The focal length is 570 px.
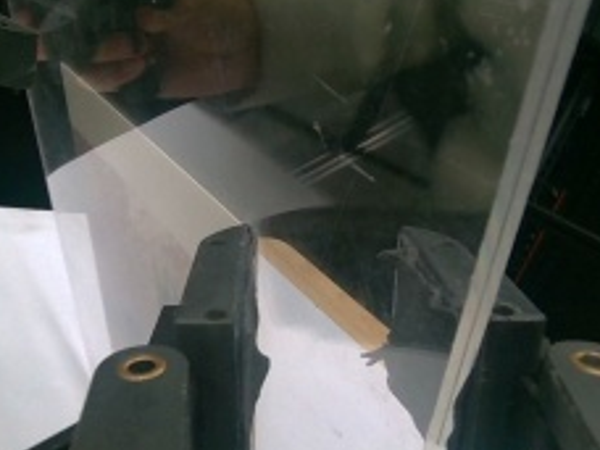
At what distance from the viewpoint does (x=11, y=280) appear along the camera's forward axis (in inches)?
17.92

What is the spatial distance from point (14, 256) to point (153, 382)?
18.94 inches

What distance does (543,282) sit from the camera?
6.506 ft

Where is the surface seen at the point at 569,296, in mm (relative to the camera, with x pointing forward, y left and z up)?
(1855, -865, -229)

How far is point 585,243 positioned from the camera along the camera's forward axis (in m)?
1.113

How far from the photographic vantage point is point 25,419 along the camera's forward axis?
0.332m

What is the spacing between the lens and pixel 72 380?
378mm

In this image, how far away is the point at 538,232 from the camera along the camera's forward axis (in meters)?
2.076

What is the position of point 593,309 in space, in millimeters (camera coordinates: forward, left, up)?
(1753, -889, -256)

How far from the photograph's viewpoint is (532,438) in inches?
3.08

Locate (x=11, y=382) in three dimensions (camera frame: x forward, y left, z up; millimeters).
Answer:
(355, 184, -101)

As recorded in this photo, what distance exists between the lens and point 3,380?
355 mm

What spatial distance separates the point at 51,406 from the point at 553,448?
344 mm

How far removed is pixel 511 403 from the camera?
0.082 m
